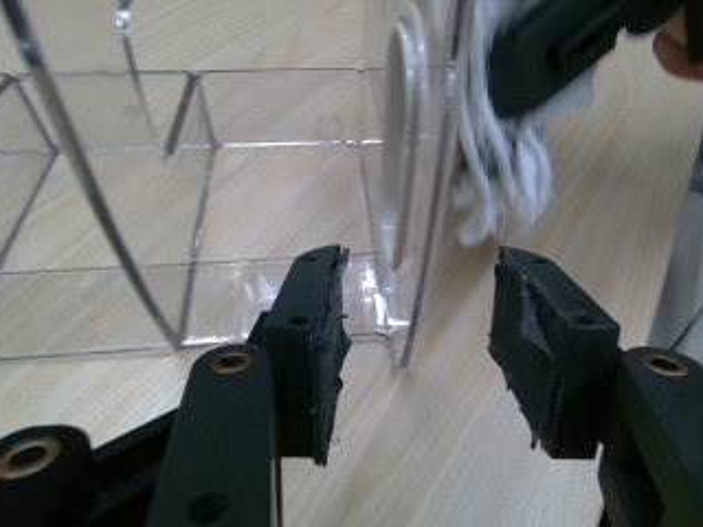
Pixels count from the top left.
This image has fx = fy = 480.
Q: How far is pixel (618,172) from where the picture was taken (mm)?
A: 243 millimetres
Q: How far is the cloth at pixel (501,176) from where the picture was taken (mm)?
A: 140 millimetres
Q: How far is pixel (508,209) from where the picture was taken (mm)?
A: 146 millimetres
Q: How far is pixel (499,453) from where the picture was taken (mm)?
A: 155 millimetres
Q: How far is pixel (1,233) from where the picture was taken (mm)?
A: 214 millimetres
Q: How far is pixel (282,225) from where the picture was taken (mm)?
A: 219 millimetres
